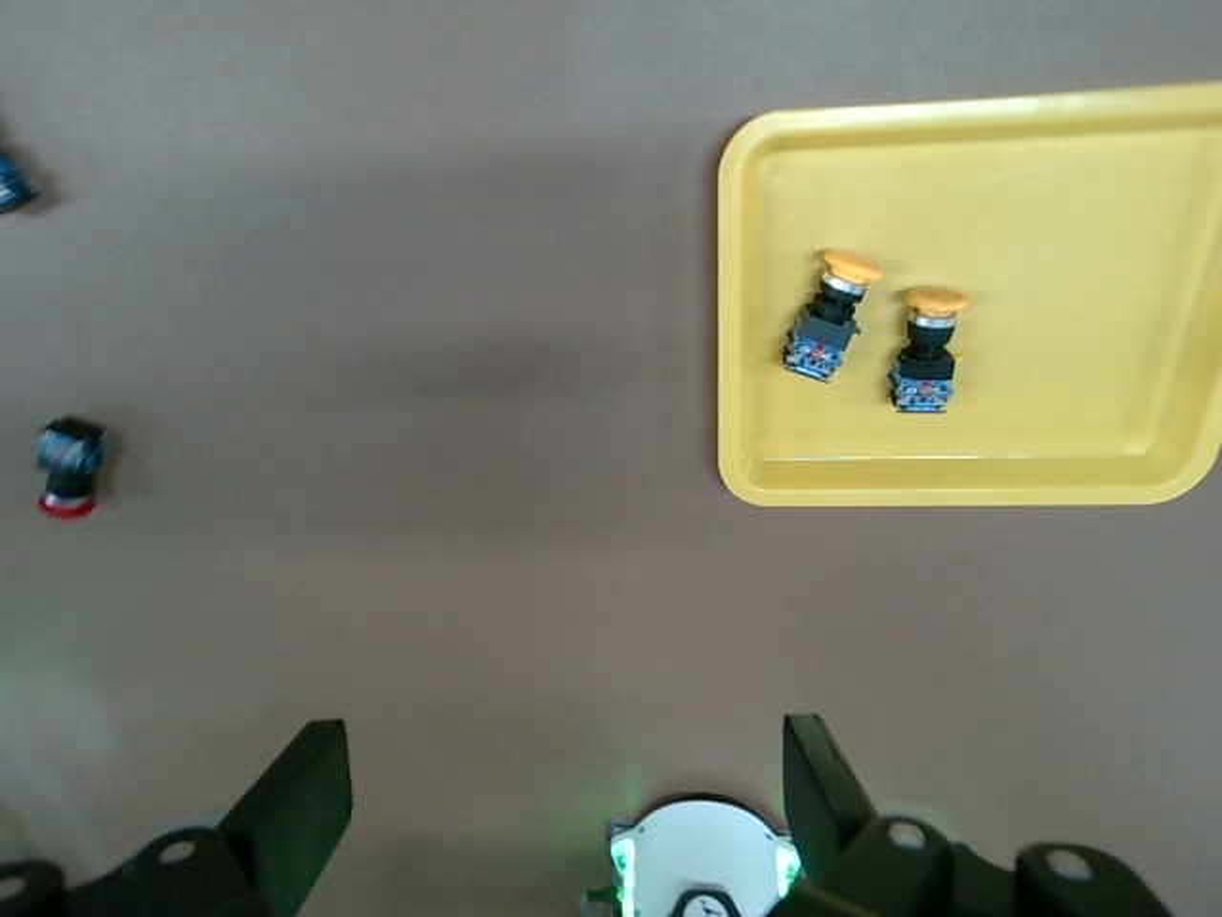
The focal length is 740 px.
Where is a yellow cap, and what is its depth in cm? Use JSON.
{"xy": [846, 266], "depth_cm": 45.6}
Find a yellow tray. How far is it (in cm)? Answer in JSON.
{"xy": [1062, 209], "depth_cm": 45.9}
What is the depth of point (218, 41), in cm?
46.1
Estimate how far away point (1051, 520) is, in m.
0.552
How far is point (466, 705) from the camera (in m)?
0.695
